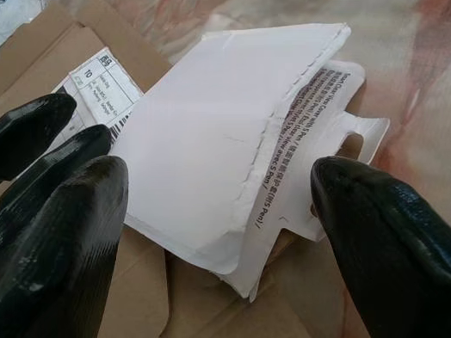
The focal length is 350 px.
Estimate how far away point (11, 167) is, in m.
0.186
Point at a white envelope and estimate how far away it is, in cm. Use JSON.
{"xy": [213, 146], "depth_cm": 11.9}
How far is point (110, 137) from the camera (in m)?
0.192
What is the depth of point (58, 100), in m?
0.181
